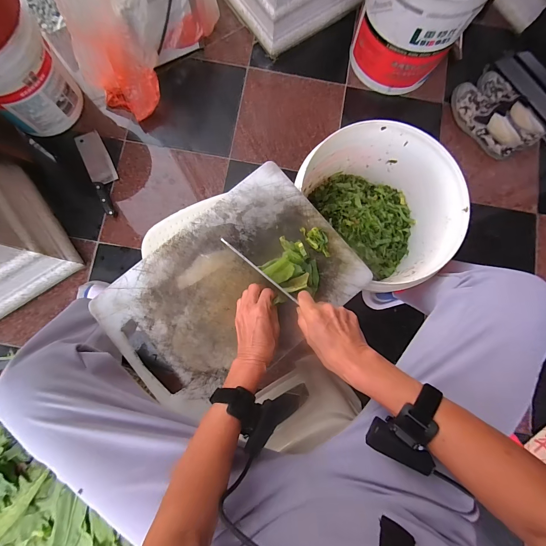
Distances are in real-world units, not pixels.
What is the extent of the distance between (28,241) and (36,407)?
49.7 centimetres

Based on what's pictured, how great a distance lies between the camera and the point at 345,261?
1.632 ft

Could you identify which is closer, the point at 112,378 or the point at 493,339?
the point at 493,339

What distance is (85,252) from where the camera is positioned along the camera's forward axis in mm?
801

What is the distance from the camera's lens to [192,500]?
28.6 centimetres

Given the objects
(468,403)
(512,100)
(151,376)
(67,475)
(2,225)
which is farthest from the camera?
(512,100)

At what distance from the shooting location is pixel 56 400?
13.34 inches

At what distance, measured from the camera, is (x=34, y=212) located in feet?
2.450

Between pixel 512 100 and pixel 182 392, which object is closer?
pixel 182 392

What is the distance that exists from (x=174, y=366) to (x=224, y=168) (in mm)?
591

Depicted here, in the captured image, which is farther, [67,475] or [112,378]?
[112,378]

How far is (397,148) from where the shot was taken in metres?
0.603

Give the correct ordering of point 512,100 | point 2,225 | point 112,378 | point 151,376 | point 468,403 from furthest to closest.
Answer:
point 512,100 > point 2,225 > point 151,376 > point 112,378 > point 468,403

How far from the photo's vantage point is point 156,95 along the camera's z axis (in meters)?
0.818

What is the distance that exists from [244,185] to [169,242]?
163 mm

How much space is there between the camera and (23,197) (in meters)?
0.745

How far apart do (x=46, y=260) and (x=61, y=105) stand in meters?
0.429

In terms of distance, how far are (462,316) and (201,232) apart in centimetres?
41.2

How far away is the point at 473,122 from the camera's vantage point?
845 mm

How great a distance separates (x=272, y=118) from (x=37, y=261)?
726mm

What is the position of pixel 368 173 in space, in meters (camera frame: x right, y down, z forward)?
(0.234, -0.244, 0.712)

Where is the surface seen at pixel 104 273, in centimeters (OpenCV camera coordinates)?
(-46.0, 0.1, 79.4)

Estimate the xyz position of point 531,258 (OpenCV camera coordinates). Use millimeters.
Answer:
(755, -43, 851)
